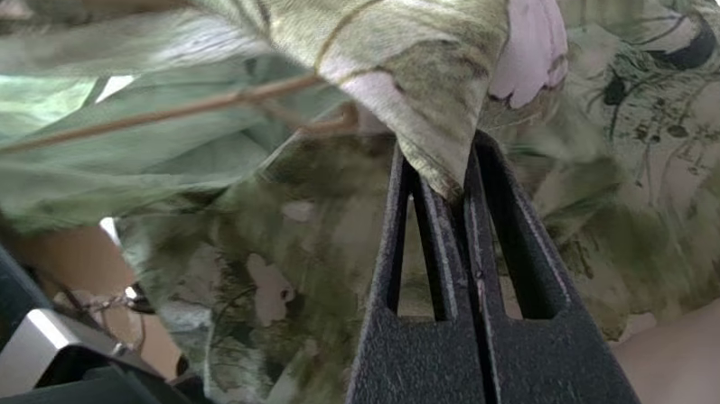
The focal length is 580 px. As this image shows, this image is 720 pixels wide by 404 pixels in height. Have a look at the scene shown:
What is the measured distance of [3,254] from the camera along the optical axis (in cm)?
60.6

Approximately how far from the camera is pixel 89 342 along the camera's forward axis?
55.4cm

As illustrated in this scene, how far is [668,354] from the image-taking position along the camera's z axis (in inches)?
11.03

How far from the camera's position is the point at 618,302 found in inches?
10.94

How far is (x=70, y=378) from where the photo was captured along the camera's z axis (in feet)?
1.80

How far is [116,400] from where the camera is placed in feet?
1.64
